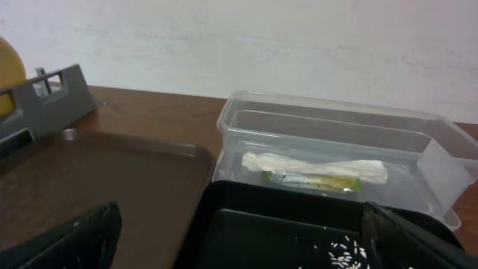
the black tray seen at x=261, y=227 distance from lens - 11 in.
lateral correction for the black tray seen at x=261, y=227 - 1 in right.
the black tray seen at x=261, y=227 above/below tool axis (wrist cam) - 6 in down.
fingertip-to-brown serving tray seen at x=80, y=169 distance - 14 in.
